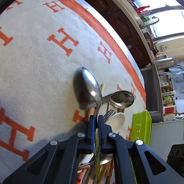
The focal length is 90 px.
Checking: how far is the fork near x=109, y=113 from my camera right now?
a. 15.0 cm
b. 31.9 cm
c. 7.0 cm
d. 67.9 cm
a. 15.0 cm
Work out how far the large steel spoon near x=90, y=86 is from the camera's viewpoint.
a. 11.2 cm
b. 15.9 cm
a. 11.2 cm
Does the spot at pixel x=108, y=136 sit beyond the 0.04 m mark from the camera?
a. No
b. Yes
b. Yes
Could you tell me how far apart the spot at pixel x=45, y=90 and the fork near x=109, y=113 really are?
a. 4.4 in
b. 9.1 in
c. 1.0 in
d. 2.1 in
a. 4.4 in
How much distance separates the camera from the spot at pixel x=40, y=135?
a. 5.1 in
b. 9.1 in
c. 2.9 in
c. 2.9 in
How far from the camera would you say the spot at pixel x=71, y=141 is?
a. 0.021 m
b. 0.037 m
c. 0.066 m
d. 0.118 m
c. 0.066 m
